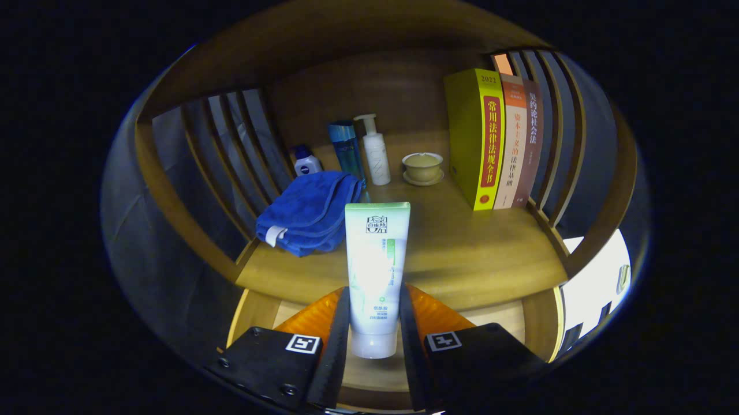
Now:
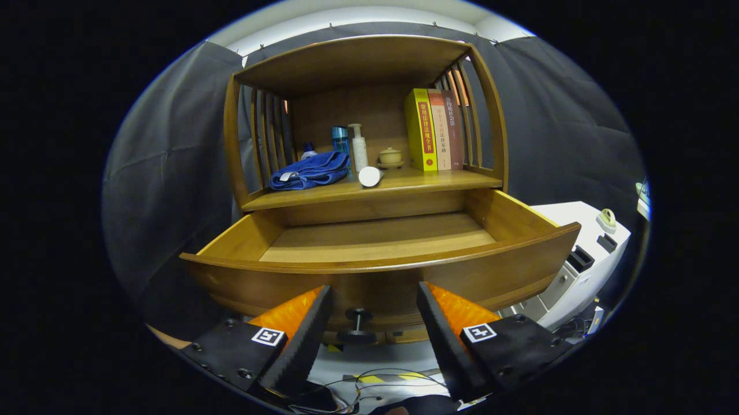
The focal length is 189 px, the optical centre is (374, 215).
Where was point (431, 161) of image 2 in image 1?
[487, 198]
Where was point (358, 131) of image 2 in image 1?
[373, 126]
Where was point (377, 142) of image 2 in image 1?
[401, 137]
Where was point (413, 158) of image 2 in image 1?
[455, 167]
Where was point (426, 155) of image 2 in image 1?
[482, 190]
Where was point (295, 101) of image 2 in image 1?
[273, 83]
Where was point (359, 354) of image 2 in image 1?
hidden
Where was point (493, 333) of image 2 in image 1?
on the gripper
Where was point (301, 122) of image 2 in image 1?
[286, 114]
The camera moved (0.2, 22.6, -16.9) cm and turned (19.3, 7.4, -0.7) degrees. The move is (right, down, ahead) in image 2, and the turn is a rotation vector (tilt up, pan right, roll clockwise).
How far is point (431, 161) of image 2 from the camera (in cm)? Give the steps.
Same point in image 1: (487, 198)
Lens distortion: too large to triangulate
Depth by eye ≈ 46.2 cm
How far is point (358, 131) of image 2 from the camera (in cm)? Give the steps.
Same point in image 1: (373, 126)
Lens distortion: too large to triangulate
Depth by eye ≈ 55.0 cm
